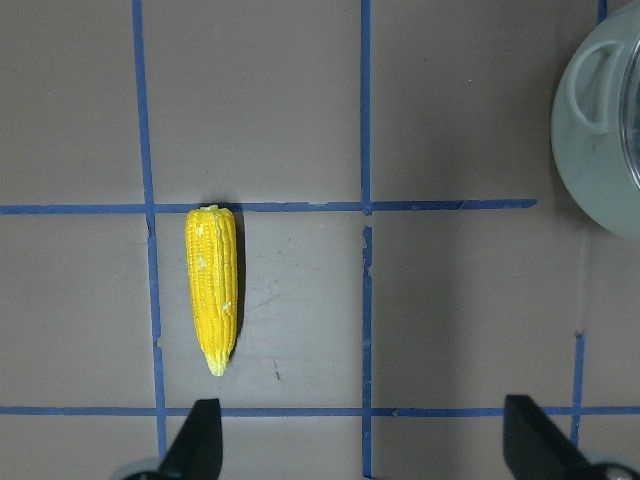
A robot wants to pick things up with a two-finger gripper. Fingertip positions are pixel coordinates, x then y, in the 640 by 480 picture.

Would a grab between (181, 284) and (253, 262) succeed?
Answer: Yes

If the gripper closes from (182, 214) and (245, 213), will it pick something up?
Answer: No

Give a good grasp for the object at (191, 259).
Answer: [[187, 290], [248, 289]]

